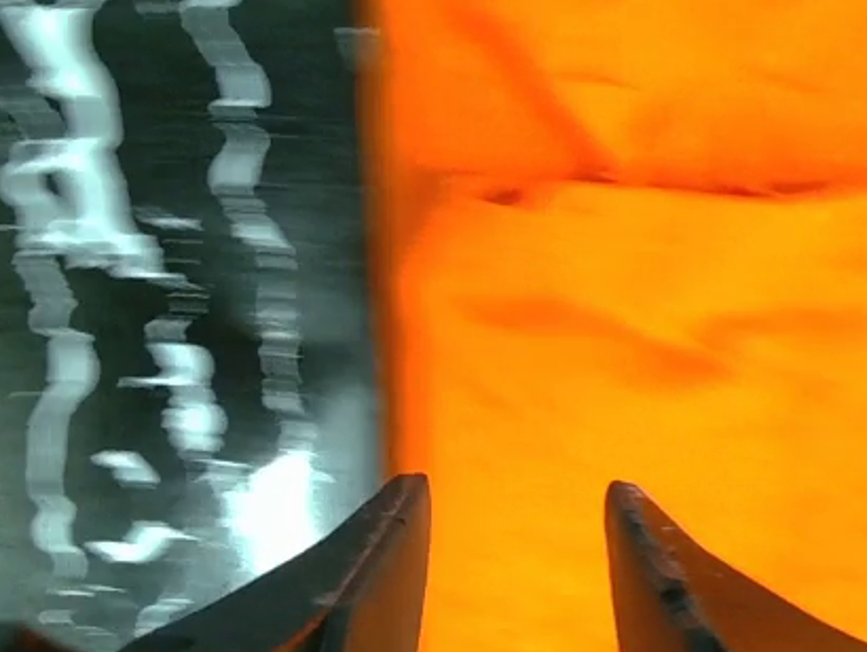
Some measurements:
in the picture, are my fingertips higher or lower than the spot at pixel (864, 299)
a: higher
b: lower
b
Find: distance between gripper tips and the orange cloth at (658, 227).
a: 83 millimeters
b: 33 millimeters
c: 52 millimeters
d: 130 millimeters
d
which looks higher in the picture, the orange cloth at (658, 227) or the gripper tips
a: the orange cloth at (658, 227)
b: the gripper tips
a
